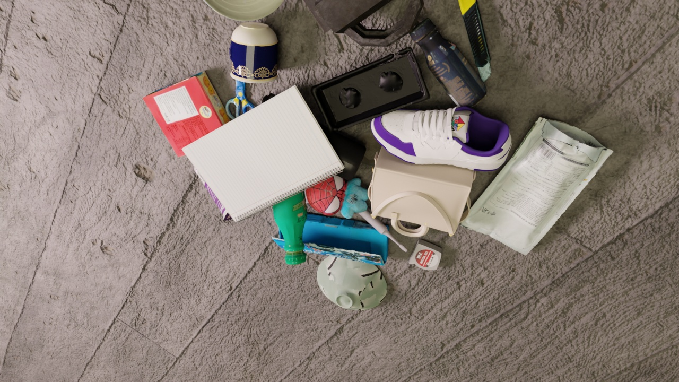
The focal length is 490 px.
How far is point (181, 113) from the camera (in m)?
0.981
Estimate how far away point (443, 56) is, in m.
0.773
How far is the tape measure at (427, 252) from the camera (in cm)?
103.4
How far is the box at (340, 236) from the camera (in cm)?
104.6
